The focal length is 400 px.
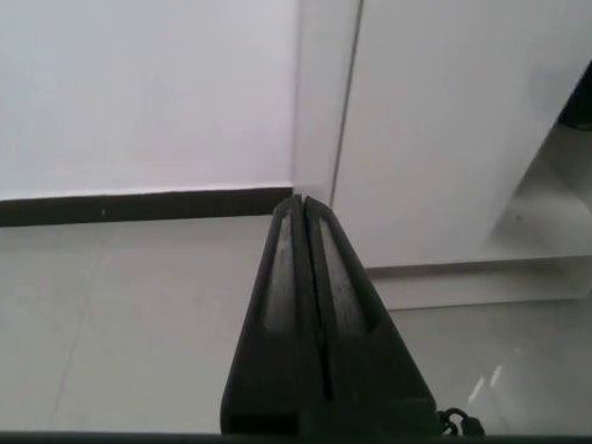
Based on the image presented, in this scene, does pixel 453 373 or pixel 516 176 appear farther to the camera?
pixel 453 373

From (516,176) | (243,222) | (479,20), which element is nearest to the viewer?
(479,20)

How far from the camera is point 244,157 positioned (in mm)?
640

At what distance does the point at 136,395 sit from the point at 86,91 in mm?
410

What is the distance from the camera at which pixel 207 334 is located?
0.568 metres

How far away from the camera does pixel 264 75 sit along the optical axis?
0.553 m

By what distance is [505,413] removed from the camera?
0.532 metres

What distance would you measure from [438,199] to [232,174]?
33.6 centimetres

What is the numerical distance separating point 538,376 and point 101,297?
0.634m

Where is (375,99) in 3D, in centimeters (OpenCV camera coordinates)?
(6.7, -10.5, 35.1)

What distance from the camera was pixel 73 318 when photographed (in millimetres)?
566

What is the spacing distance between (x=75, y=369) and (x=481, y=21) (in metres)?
0.597

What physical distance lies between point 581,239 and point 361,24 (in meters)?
0.458

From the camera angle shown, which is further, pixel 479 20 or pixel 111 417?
pixel 111 417

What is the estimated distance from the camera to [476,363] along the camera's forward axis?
576mm

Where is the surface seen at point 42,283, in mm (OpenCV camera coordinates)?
(-394, 95, 598)

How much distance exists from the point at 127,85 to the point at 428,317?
1.790 ft

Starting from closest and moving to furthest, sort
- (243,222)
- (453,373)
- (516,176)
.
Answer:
(516,176)
(453,373)
(243,222)

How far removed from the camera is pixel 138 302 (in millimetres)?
591

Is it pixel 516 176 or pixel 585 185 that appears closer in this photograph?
pixel 516 176

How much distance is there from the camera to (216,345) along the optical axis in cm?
55.8

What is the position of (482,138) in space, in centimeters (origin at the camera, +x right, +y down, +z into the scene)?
(17.9, -8.0, 40.1)

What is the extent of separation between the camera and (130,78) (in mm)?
530
